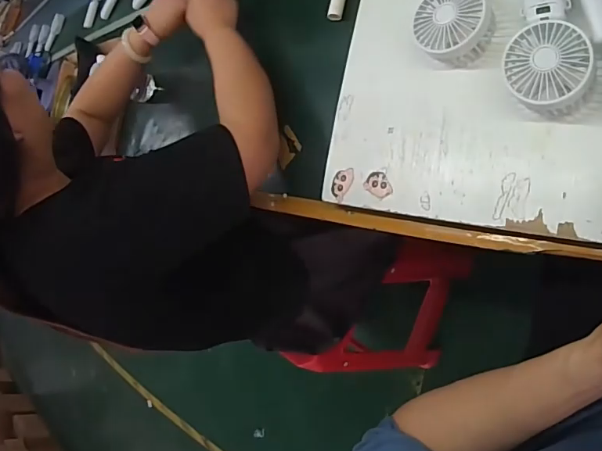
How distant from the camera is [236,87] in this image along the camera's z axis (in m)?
0.668

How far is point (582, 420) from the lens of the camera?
14.34 inches

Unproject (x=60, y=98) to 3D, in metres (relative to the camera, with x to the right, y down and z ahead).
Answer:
(-0.856, -0.404, 1.486)

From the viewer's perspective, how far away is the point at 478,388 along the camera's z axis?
0.361 meters

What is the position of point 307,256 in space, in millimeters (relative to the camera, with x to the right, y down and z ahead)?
(10, 52, 811)

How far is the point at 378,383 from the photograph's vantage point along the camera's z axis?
1.390 m

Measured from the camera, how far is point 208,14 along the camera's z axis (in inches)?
27.92

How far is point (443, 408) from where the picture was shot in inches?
14.95

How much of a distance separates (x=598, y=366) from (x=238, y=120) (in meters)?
0.527

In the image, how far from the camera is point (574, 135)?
0.381 meters

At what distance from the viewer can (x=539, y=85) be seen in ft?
1.223

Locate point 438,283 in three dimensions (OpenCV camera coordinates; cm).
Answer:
(33.1, 14.6, 114.4)

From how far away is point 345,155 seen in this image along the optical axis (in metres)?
0.568
